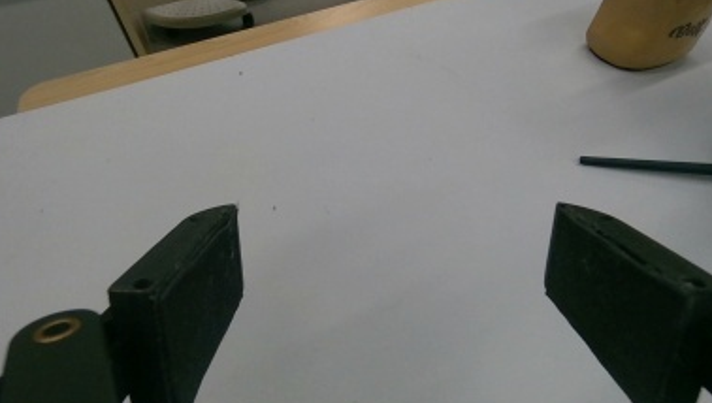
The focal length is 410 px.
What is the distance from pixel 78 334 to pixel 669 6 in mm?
399

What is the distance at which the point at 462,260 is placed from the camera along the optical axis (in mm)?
223

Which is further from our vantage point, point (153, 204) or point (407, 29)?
point (407, 29)

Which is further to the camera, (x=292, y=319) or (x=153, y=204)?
(x=153, y=204)

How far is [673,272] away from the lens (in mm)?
68

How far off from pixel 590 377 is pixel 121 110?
376mm

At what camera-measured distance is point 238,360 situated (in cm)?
19.2

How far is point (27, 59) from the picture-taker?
1157mm

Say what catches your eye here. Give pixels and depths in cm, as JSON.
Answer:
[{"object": "cup", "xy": [654, 25], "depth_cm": 31.1}, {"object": "pencil", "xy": [654, 166], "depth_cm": 26.0}]

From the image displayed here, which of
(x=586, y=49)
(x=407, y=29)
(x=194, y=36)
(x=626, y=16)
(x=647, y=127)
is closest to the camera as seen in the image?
(x=647, y=127)

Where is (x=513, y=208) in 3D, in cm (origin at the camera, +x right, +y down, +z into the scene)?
(9.4, 0.4, 24.6)

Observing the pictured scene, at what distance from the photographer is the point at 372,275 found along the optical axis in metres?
0.220

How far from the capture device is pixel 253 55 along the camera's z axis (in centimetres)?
39.1

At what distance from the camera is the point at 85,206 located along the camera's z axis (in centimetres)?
26.8

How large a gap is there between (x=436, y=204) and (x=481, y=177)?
38 mm

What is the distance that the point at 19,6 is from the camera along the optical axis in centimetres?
108.0

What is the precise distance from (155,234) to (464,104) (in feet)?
0.787

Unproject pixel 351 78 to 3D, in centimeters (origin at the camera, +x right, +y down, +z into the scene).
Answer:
(-0.4, -10.7, 35.5)
